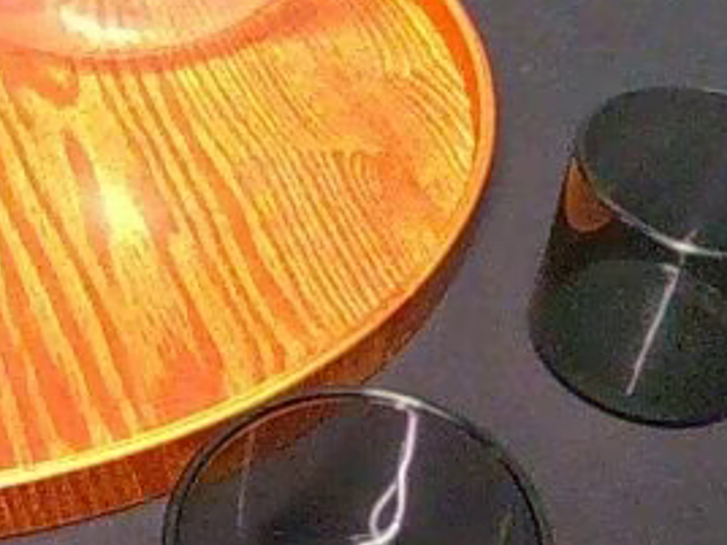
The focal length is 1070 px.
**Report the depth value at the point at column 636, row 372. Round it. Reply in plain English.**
The depth of the point at column 636, row 372 is 26 centimeters.

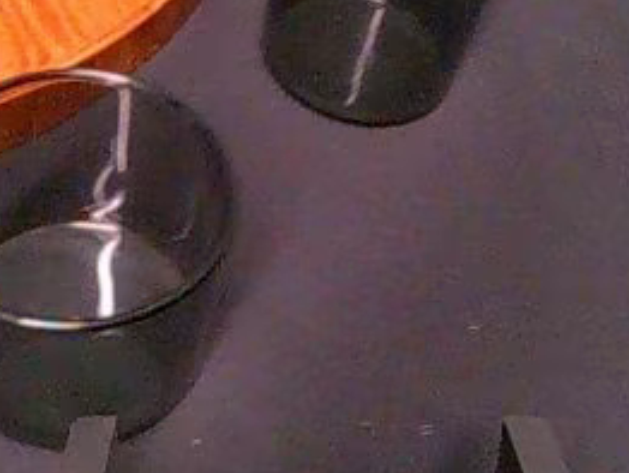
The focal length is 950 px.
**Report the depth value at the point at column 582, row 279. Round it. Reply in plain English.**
The depth of the point at column 582, row 279 is 27 centimeters.

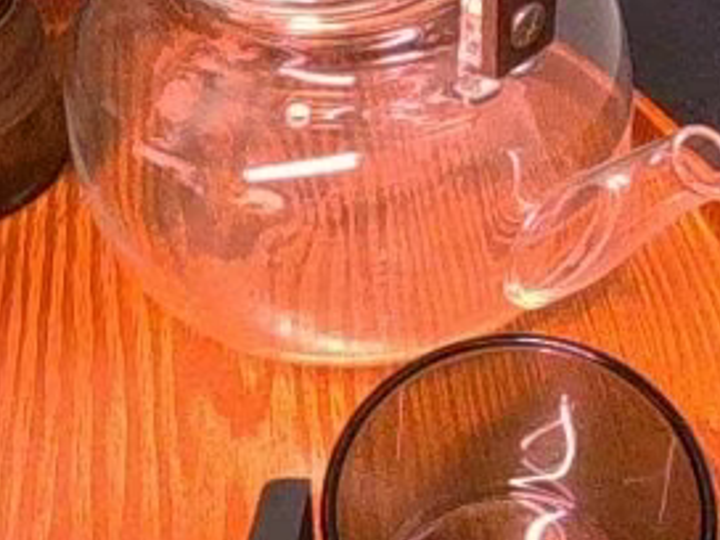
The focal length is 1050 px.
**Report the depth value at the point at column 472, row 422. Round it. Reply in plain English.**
The depth of the point at column 472, row 422 is 20 centimeters.

